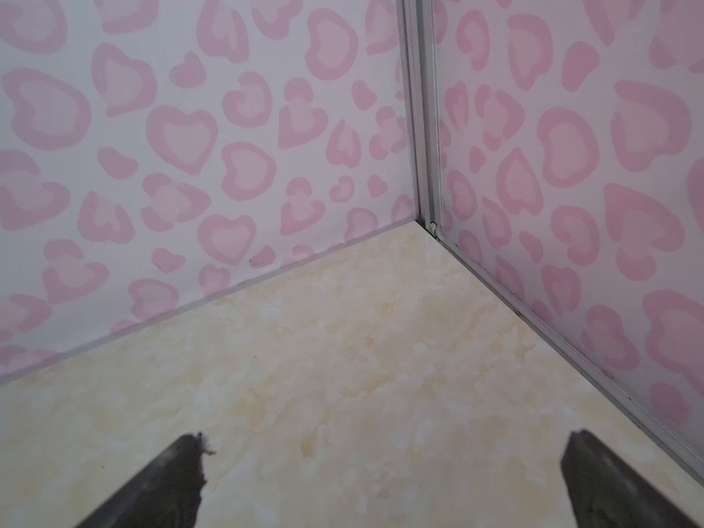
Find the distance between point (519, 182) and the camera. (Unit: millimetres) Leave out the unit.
396
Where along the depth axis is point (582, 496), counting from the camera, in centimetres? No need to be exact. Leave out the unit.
8
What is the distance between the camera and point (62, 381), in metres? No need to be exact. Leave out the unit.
0.45
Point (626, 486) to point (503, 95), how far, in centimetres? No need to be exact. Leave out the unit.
39
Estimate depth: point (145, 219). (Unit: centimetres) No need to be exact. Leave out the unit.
47
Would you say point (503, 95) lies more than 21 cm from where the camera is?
Yes
